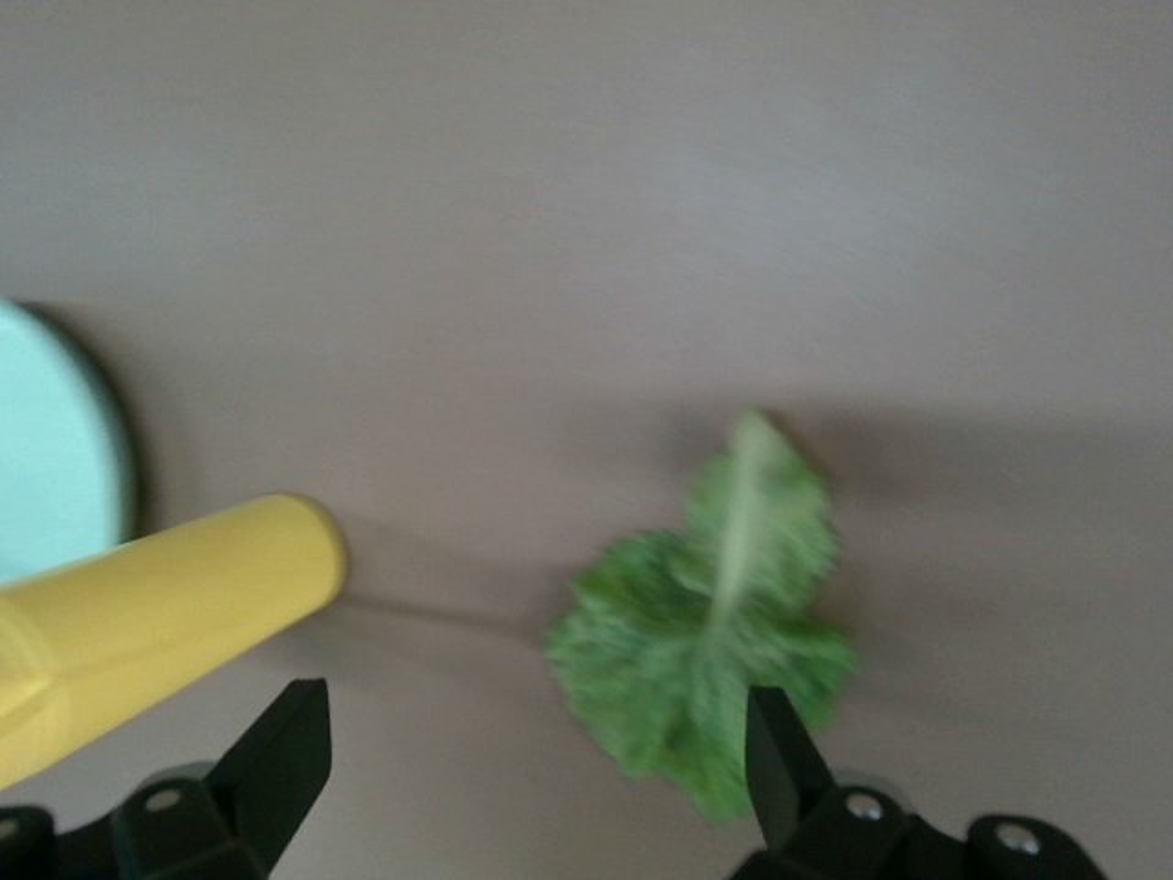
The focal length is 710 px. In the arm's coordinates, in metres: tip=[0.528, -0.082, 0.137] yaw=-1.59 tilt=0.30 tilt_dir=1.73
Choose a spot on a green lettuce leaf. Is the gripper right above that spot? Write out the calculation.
Green lettuce leaf: at (686, 618)
Going straight down, the gripper lands at: (662, 528)
Offset right in the image ≈ 0.013 m
Offset up in the image ≈ -0.034 m
Image right, in the arm's axes = (cos(yaw), sin(yaw)) = (cos(-1.59), sin(-1.59)) = (-0.019, -1.000)
Image up, in the arm's axes = (-sin(yaw), cos(yaw)) = (1.000, -0.019)
Move = offset right × image right + offset up × image up = 0.013 × (-0.019, -1.000) + (-0.034) × (1.000, -0.019) = (-0.034, -0.012) m
New position = tip + move = (0.528, -0.082) + (-0.034, -0.012) = (0.494, -0.094) m
Length of the move = √((-0.034)² + (-0.012)²) = 0.036 m
Lined up (within 0.02 m)? 0.036 ≥ 0.02, so no
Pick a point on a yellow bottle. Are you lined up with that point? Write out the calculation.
Yellow bottle: at (112, 631)
Going straight down, the gripper lands at: (662, 528)
Offset right in the image ≈ -0.167 m
Offset up in the image ≈ -0.015 m
Image right, in the arm's axes = (cos(yaw), sin(yaw)) = (cos(-1.59), sin(-1.59)) = (-0.019, -1.000)
Image up, in the arm's axes = (-sin(yaw), cos(yaw)) = (1.000, -0.019)
Move = offset right × image right + offset up × image up = -0.167 × (-0.019, -1.000) + (-0.015) × (1.000, -0.019) = (-0.012, 0.167) m
New position = tip + move = (0.528, -0.082) + (-0.012, 0.167) = (0.516, 0.085) m
Length of the move = √((-0.012)² + 0.167²) = 0.167 m
Lined up (within 0.02 m)? 0.167 ≥ 0.02, so no
